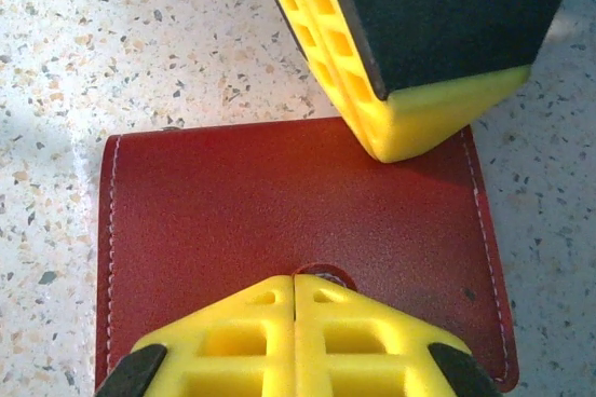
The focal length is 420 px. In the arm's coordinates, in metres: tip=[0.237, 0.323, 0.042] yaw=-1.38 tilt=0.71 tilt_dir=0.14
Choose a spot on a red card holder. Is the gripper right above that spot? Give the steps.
Red card holder: at (287, 203)
Spot straight below the gripper: (289, 287)
Gap right in the picture ≈ -0.001 m
Gap up in the picture ≈ 0.024 m
Picture right, in the arm's axes = (cos(yaw), sin(yaw)) = (cos(-1.38), sin(-1.38)) = (0.190, -0.982)
Picture up, in the arm's axes = (-sin(yaw), cos(yaw)) = (0.982, 0.190)
Move = gap right × picture right + gap up × picture up = -0.001 × (0.190, -0.982) + 0.024 × (0.982, 0.190) = (0.023, 0.006) m
New position = tip + move = (0.237, 0.323) + (0.023, 0.006) = (0.260, 0.329) m
Distance to move = √(0.023² + 0.006²) = 0.024 m
Lined up (within 0.02 m)? 0.024 ≥ 0.02, so no
